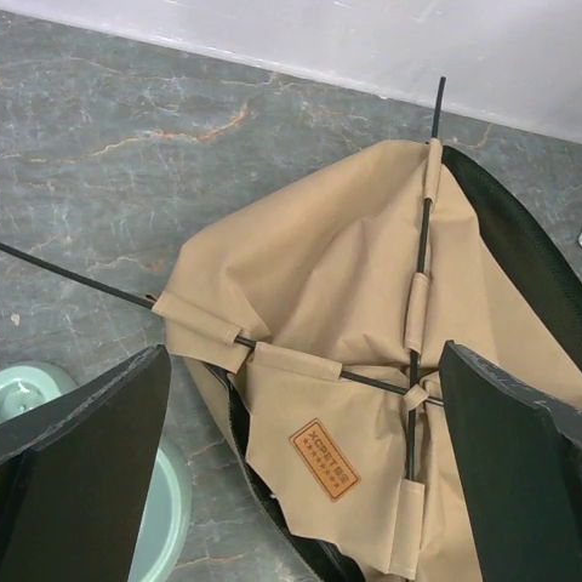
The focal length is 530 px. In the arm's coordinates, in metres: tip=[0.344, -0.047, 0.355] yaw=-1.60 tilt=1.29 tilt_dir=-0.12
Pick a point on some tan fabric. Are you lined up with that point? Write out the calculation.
Tan fabric: pixel (294, 273)
Where the gripper would land if it went straight down: (187, 460)
Error right in the image ≈ 0.080 m
Error up in the image ≈ 0.169 m
Image right, in the arm's axes = (cos(yaw), sin(yaw)) = (cos(-1.60), sin(-1.60)) = (-0.029, -1.000)
Image up, in the arm's axes = (-sin(yaw), cos(yaw)) = (1.000, -0.029)
Move = error right * image right + error up * image up = 0.080 * (-0.029, -1.000) + 0.169 * (1.000, -0.029) = (0.167, -0.085) m
New position = tip + move = (0.344, -0.047) + (0.167, -0.085) = (0.511, -0.132) m
Distance to move = sqrt(0.167^2 + (-0.085)^2) = 0.187 m
Lined up (within 0.02 m)? 0.187 >= 0.02, so no
